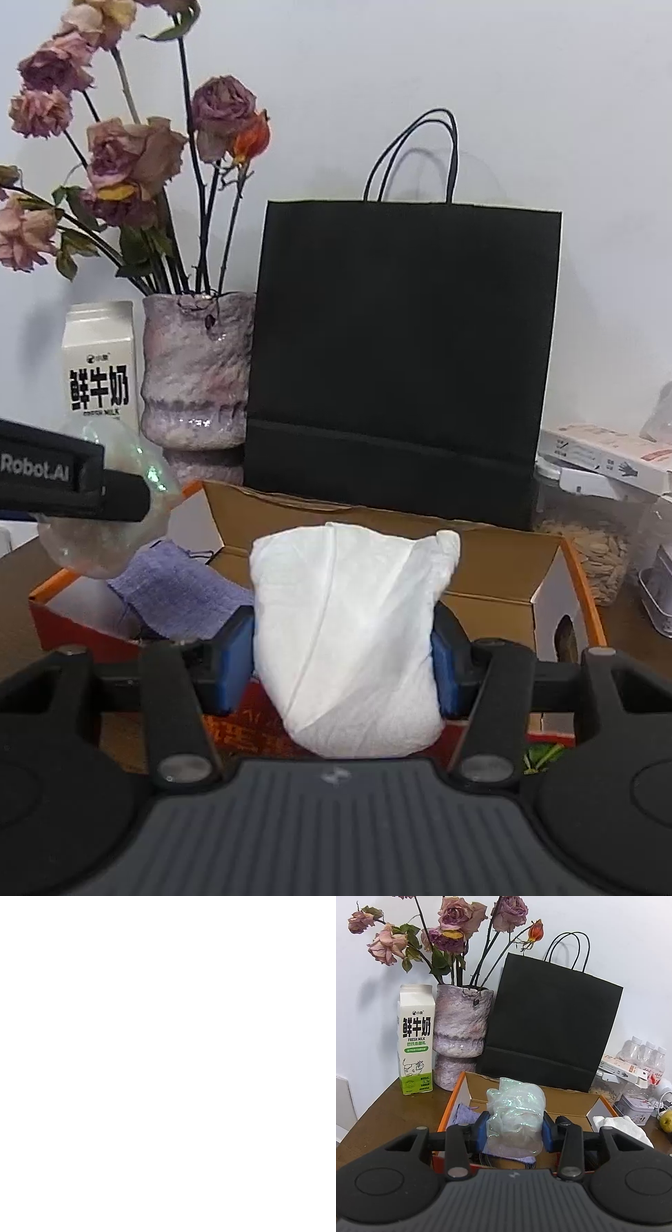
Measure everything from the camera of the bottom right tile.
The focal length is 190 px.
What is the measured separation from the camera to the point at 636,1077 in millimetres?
370

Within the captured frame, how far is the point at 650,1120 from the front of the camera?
1.536ft

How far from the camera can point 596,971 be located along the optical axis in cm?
42.0

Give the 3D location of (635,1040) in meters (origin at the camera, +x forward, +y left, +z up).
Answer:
(0.451, -0.369, 0.068)

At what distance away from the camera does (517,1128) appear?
4.90 inches

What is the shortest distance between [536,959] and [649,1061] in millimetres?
459

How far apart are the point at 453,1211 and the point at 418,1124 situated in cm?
32.7

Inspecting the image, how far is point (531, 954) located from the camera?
0.416 m

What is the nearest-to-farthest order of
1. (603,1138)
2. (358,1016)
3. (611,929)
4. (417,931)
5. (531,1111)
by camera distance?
(603,1138) → (531,1111) → (417,931) → (611,929) → (358,1016)

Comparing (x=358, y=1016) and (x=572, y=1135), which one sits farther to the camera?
(x=358, y=1016)

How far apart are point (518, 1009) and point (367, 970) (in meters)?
0.496

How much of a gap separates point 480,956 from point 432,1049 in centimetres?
25.4

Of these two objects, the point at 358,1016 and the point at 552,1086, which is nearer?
the point at 552,1086

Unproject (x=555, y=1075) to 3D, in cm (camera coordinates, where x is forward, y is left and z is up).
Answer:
(41.0, -11.3, -2.4)

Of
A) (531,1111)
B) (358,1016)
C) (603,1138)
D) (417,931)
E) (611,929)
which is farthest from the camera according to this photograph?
(358,1016)

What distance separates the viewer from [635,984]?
16.42 inches

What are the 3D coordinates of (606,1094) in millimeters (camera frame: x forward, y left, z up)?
(444, -265, -79)

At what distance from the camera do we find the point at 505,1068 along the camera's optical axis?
41.4 cm

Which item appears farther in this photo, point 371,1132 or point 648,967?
point 648,967

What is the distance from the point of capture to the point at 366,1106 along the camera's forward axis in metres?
0.636

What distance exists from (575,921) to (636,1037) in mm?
376

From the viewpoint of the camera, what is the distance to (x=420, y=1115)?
344mm

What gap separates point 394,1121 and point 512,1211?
34.7cm
